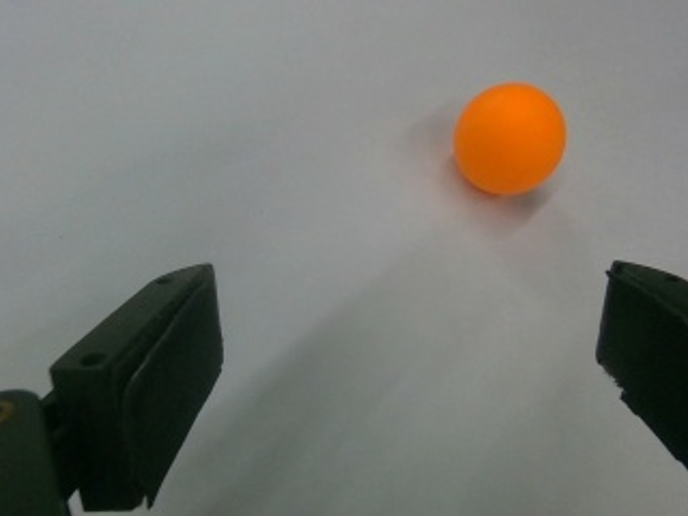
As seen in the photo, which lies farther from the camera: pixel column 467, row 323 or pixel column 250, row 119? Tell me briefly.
Probably pixel column 250, row 119.

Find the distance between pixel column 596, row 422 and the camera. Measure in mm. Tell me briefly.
Pixel column 596, row 422 sits about 143 mm away.

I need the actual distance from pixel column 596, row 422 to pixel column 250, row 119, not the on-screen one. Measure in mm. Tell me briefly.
That's roughly 163 mm.

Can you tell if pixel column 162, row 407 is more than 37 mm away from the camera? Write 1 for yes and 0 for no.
1

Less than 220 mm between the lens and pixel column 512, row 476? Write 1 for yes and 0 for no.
1

